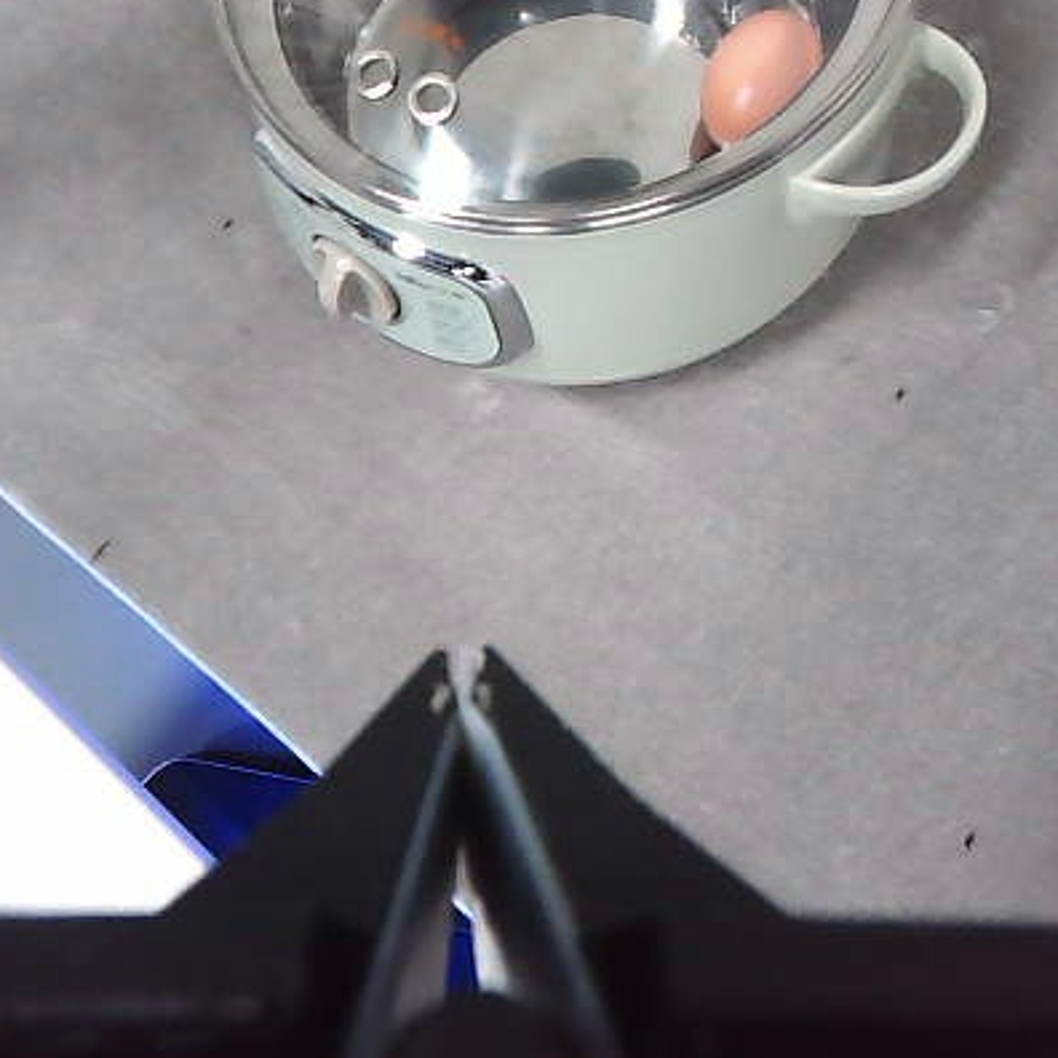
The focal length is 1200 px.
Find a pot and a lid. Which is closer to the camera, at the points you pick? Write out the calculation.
Pot: at (658, 292), depth ≈ 40.4 cm
Lid: at (551, 52), depth ≈ 53.3 cm
Compare the depths: 40.4 < 53.3
Answer: pot
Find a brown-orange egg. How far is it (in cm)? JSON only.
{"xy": [762, 73], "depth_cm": 43.6}
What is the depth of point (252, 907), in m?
0.078
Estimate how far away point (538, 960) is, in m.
0.086
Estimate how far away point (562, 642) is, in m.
0.459
